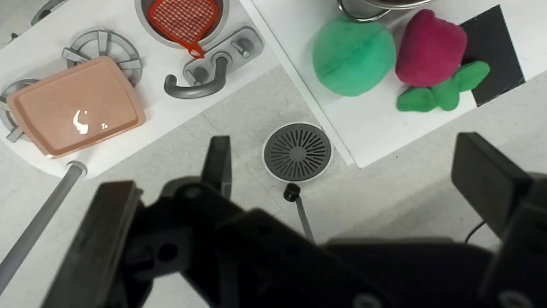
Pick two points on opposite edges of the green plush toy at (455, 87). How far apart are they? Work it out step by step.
Actual size: about 8.4 cm
Opposite edges: (402, 111), (486, 75)
Apparent size = sqrt((486 - 402)^2 + (111 - 75)^2) = 91 px
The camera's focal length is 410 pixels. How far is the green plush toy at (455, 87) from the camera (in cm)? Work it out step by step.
Distance from the camera = focal length * actual size / apparent size = 410 * 8.4 / 91 = 37.8 cm
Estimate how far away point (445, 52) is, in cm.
33.5
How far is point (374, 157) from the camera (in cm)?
42.8
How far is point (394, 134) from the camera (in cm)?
41.9
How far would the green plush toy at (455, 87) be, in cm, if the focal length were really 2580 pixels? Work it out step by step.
Distance from the camera = focal length * actual size / apparent size = 2580 * 8.4 / 91 = 238.2 cm
